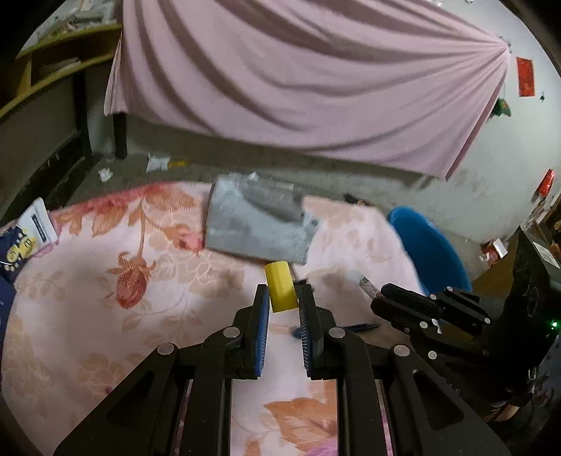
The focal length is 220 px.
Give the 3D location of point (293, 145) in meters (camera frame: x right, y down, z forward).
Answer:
(0.050, -0.379, 0.847)

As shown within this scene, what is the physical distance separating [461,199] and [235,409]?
1865 mm

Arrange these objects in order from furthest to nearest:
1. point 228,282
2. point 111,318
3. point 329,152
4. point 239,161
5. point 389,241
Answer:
point 239,161
point 329,152
point 389,241
point 228,282
point 111,318

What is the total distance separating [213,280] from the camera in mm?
153

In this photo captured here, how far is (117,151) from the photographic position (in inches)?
31.86

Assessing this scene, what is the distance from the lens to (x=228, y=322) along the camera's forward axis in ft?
0.443

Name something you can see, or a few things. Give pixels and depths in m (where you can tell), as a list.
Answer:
- yellow block (279,286): 0.119 m
- floral pink cloth (105,291): 0.108 m
- crumpled grey face mask (258,225): 0.166 m
- pink curtain (298,81): 0.670 m
- sachet (365,282)

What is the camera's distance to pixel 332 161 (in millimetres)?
1041

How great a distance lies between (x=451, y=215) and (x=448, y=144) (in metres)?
0.799

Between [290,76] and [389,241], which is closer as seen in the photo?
[389,241]

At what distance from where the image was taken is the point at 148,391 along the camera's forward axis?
0.047m

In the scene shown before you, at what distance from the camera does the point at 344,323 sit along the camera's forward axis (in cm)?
16.5

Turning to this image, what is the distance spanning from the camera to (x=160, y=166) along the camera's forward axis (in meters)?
0.892

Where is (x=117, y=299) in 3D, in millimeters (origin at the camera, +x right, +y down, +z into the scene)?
(-110, 42, 109)

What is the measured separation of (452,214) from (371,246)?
5.672 ft

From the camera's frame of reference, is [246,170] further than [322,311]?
Yes

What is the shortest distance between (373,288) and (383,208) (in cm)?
126.6

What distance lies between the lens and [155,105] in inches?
24.44
